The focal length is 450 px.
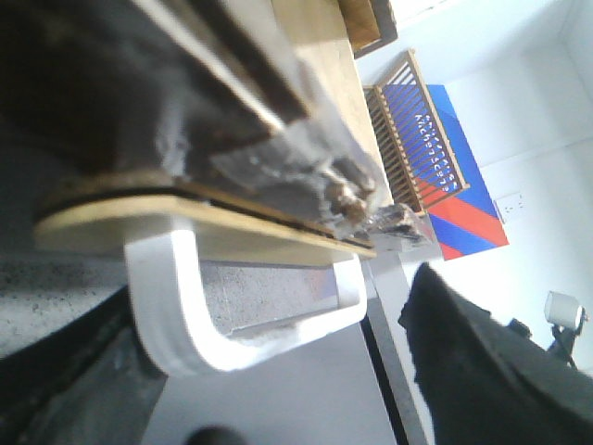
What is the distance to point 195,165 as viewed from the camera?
0.245ft

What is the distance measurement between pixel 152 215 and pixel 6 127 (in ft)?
0.093

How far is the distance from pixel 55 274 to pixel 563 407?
0.249m

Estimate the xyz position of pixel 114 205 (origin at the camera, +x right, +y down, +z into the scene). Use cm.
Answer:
(-3.1, 0.1, 7.7)

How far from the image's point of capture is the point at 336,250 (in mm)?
193

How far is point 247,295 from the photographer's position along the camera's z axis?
440 millimetres

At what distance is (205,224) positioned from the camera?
95 millimetres

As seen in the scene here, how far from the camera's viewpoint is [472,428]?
86 mm

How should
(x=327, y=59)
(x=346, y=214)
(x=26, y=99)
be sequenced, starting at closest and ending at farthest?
(x=26, y=99), (x=346, y=214), (x=327, y=59)

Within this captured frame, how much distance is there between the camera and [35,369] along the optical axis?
0.071 m

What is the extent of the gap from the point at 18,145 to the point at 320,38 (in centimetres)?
31.4

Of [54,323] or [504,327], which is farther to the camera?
[54,323]

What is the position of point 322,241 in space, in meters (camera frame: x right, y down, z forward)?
(0.009, 0.015, 0.168)

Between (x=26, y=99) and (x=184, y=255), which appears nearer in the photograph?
(x=26, y=99)

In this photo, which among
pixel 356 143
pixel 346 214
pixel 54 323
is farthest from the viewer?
pixel 54 323

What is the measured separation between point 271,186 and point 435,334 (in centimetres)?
4.8

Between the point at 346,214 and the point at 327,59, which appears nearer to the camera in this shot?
the point at 346,214

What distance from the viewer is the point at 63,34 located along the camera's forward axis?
4.5 cm

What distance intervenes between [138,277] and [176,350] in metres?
0.017

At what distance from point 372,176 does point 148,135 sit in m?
0.067

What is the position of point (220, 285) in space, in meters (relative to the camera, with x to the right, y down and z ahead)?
(-0.068, 0.073, 0.400)

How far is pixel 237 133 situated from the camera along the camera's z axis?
67mm

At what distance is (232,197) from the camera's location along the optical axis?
0.310 feet
